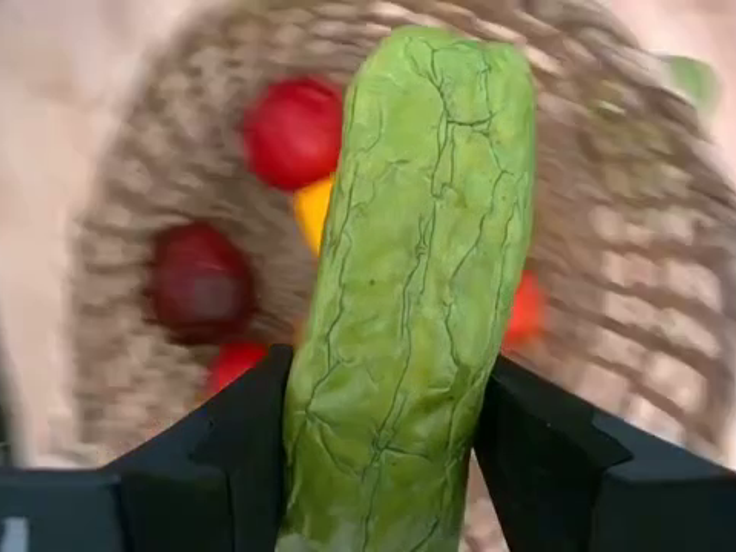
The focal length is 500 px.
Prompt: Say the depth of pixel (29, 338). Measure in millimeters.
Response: 441

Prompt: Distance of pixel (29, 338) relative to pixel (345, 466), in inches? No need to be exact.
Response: 19

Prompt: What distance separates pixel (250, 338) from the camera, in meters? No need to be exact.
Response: 0.38

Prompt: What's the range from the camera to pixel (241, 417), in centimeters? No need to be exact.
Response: 7

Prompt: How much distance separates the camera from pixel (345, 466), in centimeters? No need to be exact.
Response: 8

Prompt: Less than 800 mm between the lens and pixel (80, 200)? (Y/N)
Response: Y

